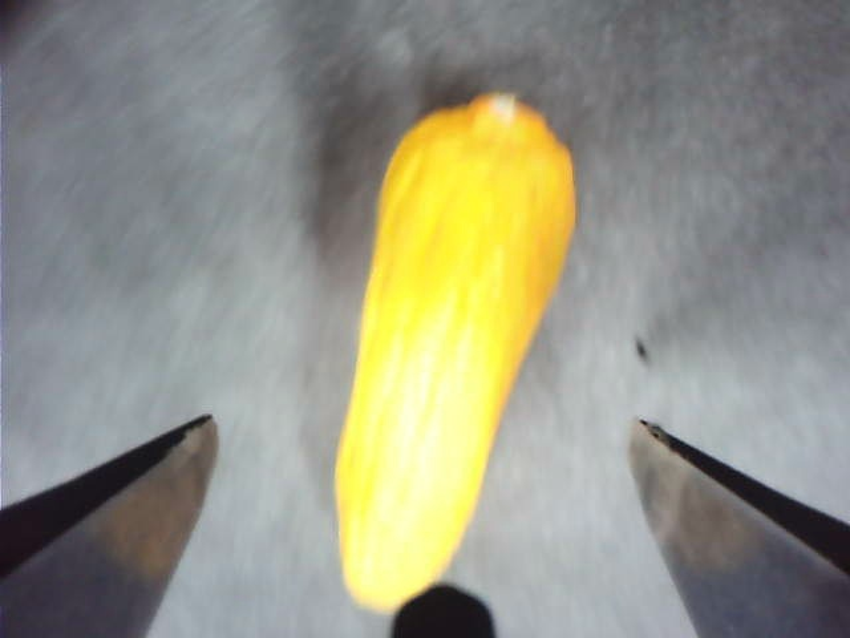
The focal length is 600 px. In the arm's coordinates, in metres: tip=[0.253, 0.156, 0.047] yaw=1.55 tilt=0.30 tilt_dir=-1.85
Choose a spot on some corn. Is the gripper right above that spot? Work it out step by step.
Corn: pixel (452, 346)
Spot straight below the gripper: (435, 432)
Error right in the picture ≈ 0.005 m
Error up in the picture ≈ 0.022 m
Picture right, in the arm's axes = (cos(yaw), sin(yaw)) = (cos(1.55), sin(1.55)) = (0.021, 1.000)
Picture up, in the arm's axes = (-sin(yaw), cos(yaw)) = (-1.000, 0.021)
Move = error right · picture right + error up · picture up = 0.005 · (0.021, 1.000) + 0.022 · (-1.000, 0.021) = (-0.022, 0.005) m
Goal = tip + move = (0.253, 0.156) + (-0.022, 0.005) = (0.231, 0.161) m
Length of the move = √((-0.022)² + 0.005²) = 0.023 m
Lined up (within 0.02 m)? 0.023 ≥ 0.02, so no
